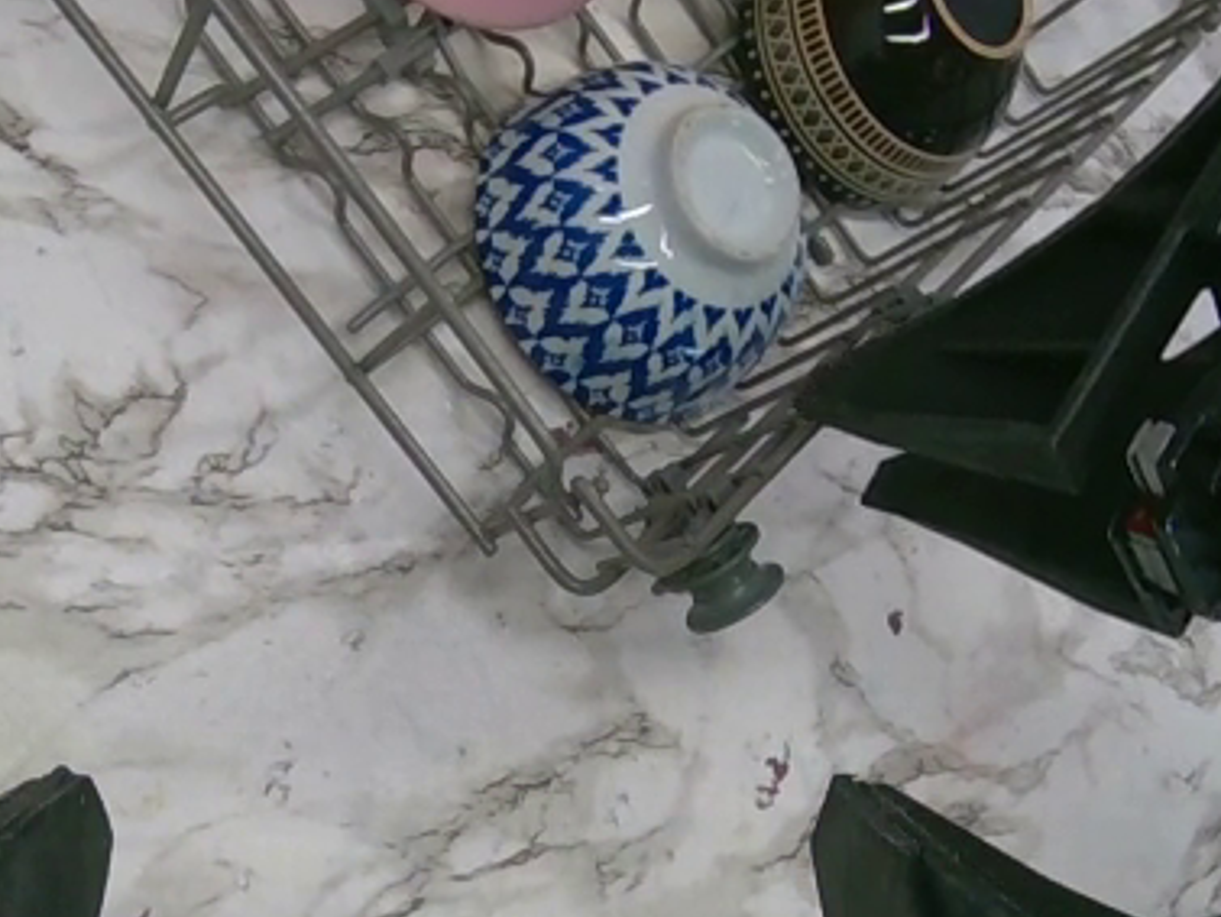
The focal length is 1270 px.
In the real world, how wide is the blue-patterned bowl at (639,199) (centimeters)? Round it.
10 centimeters
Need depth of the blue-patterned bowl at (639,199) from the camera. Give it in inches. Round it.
14 inches
